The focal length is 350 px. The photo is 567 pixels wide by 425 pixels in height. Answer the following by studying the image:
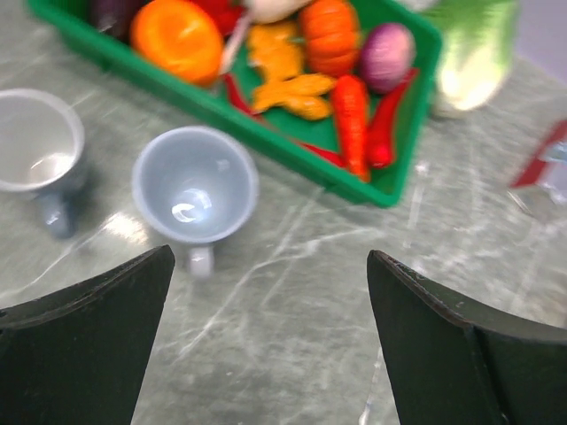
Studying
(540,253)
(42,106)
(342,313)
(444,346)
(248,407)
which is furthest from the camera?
(540,253)

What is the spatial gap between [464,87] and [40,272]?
1.571 feet

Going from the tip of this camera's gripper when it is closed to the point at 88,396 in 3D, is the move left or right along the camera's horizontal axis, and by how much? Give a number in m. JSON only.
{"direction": "left", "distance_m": 0.043}

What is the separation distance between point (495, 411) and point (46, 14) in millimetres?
366

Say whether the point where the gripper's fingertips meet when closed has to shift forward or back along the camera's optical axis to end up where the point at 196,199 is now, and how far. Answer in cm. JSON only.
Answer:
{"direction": "forward", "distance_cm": 17.3}

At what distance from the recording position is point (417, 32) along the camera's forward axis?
1.354 feet

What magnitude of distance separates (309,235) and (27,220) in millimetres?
259

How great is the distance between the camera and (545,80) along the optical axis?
572 millimetres

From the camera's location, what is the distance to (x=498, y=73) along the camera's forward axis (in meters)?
0.414

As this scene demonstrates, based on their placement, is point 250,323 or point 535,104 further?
point 535,104

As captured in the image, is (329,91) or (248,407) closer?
(248,407)

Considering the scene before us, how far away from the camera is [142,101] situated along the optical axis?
344mm

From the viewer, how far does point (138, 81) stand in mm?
329

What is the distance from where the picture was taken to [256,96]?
0.365 metres

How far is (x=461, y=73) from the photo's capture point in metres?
0.406

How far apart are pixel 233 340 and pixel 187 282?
7.0 centimetres

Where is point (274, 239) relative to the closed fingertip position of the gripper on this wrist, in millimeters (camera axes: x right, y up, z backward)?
(-2, -8, -209)

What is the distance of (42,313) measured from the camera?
78 mm

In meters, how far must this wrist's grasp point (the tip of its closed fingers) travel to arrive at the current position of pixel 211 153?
0.151

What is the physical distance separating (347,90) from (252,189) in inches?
7.75

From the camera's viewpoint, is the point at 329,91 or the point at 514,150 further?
the point at 514,150

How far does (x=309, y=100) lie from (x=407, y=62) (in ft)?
0.423

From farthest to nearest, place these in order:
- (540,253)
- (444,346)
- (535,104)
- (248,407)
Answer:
(535,104)
(540,253)
(248,407)
(444,346)

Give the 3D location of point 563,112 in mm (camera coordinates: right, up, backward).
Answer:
(468, 169, -570)

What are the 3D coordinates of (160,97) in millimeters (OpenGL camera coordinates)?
(-121, 116, -343)

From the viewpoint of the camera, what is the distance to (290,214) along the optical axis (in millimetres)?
370

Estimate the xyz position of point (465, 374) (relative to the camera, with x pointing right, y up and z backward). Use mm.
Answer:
(37, -32, -69)
